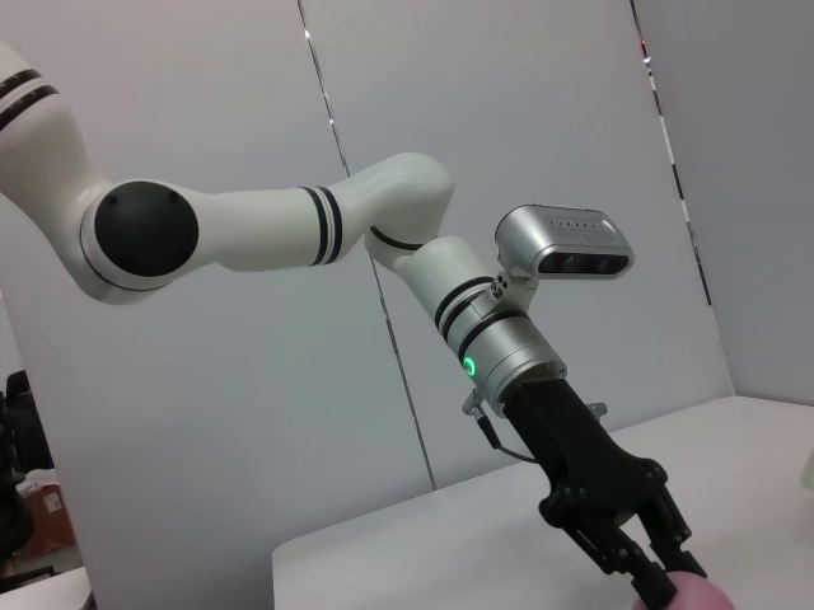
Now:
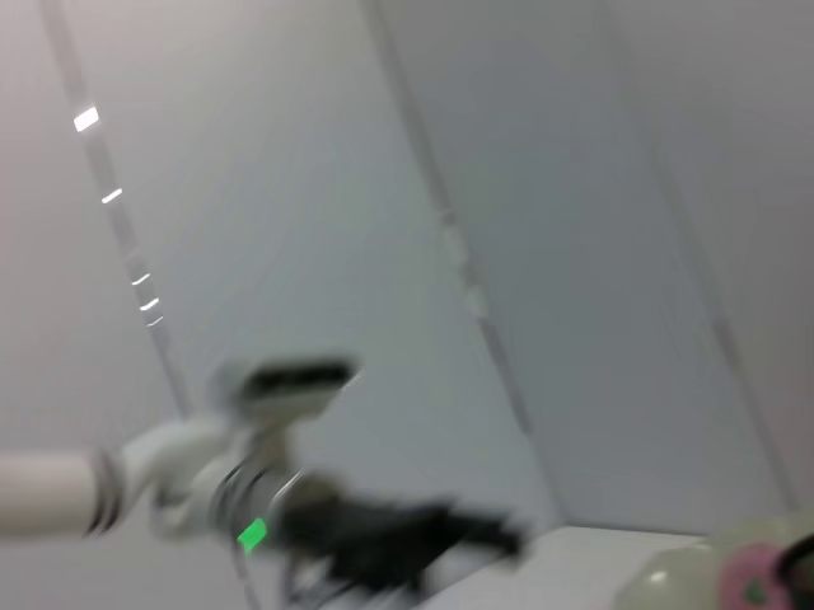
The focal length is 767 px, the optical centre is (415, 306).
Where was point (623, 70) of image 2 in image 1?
out of view
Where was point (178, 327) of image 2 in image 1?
[347, 154]
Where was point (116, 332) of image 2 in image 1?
[288, 154]
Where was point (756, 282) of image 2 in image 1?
out of view
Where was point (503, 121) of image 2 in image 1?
out of view
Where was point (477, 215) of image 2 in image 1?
[670, 55]
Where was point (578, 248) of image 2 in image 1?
[790, 93]
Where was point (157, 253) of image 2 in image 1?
[330, 76]
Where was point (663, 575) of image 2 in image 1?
out of view
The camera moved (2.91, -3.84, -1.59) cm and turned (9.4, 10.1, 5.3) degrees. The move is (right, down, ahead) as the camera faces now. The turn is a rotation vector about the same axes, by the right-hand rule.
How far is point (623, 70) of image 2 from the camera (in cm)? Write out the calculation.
Match in image 1: out of view, so can't triangulate
Estimated depth: about 70.2 cm
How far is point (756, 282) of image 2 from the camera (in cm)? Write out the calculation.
Match in image 1: out of view, so can't triangulate
Estimated depth: about 63.9 cm
